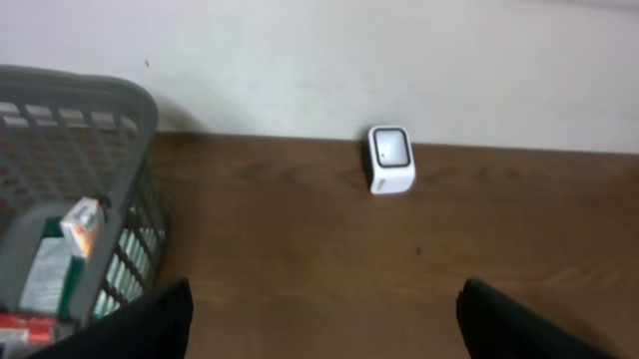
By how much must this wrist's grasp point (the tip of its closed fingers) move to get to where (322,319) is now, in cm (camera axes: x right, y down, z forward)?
(0.2, 19.3, 43.1)

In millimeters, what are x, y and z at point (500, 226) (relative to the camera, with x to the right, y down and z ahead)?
(376, 98, 679)

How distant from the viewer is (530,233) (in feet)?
2.231

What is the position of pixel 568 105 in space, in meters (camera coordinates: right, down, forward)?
(0.538, -0.164, 0.700)

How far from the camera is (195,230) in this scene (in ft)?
1.903

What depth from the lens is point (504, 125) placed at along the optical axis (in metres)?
0.737

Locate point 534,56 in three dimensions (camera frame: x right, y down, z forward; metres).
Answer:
(0.389, -0.227, 0.588)

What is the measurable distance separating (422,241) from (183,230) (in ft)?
1.472

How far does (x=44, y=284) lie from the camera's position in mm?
451

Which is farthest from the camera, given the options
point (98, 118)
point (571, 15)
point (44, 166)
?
point (571, 15)

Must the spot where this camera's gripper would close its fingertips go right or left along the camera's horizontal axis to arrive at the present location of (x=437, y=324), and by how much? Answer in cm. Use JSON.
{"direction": "right", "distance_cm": 19.7}

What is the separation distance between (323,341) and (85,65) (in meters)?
0.602

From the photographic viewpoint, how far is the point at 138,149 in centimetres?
35.1

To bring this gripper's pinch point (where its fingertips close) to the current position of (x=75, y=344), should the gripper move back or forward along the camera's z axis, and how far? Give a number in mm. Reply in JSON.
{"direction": "back", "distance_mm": 37}

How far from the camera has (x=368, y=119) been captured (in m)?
0.694

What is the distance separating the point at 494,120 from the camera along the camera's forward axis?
0.722 metres

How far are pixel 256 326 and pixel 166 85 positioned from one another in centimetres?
44.7

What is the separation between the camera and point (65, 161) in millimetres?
474

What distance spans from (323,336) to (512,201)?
51.4 cm

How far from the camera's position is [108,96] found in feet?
1.246

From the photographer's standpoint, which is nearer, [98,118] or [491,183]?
[98,118]

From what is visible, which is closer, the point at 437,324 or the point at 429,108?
the point at 437,324

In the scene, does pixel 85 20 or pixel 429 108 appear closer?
pixel 85 20

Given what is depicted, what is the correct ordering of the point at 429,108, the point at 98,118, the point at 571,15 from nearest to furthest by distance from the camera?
the point at 98,118 < the point at 571,15 < the point at 429,108

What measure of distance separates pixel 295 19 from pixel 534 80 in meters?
0.483

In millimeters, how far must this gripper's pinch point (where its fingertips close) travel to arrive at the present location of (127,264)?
342

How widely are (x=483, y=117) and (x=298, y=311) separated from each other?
0.563 metres
